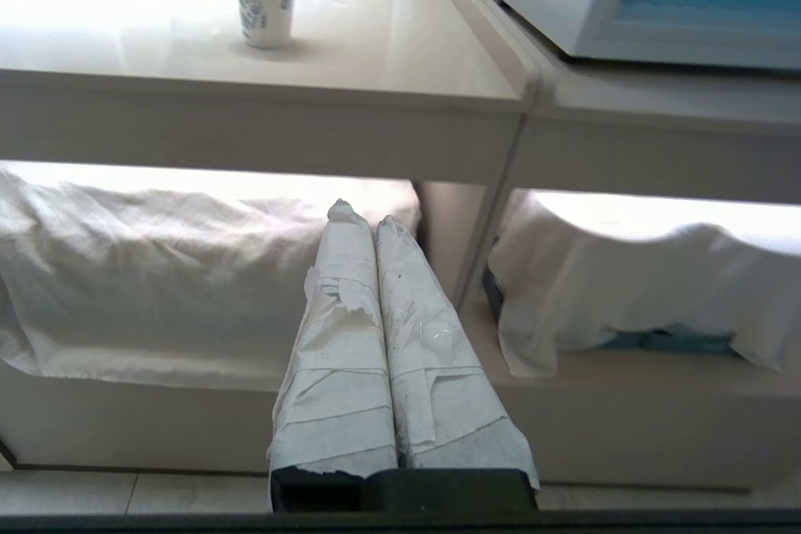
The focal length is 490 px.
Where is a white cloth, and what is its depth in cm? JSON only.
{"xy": [148, 260], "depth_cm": 78.9}
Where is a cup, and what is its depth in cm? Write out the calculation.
Location: (260, 33)
Edge pixels: (242, 22), (291, 22)
Apparent span = 291 - 242 = 49 px
Actual span ~ 5.4 cm
Depth = focal length * actual span / apparent span = 490 * 5.4 / 49 = 54.0 cm
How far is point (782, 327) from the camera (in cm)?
79.5
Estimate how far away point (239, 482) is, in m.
1.08
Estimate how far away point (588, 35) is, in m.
0.53
